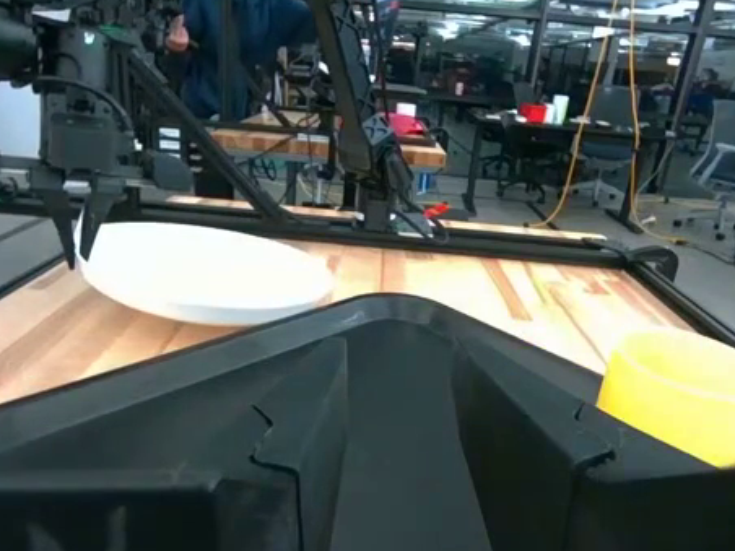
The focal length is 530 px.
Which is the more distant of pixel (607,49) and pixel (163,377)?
Between pixel (607,49) and pixel (163,377), the more distant from the lens is pixel (607,49).
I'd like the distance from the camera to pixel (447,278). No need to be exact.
The camera is separated from pixel (447,278) by 26 inches.
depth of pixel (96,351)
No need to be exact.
The distance between the lens and pixel (96,351) is 17 inches.
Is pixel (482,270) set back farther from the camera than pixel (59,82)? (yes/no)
yes
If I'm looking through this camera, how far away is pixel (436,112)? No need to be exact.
Measured from the camera, pixel (436,112) is 176 inches away.
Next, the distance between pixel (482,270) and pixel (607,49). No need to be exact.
Pixel (482,270) and pixel (607,49) are 173 inches apart.
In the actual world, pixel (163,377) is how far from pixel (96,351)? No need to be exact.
A string stretched from pixel (163,377) to pixel (96,351) would measure 3 inches.
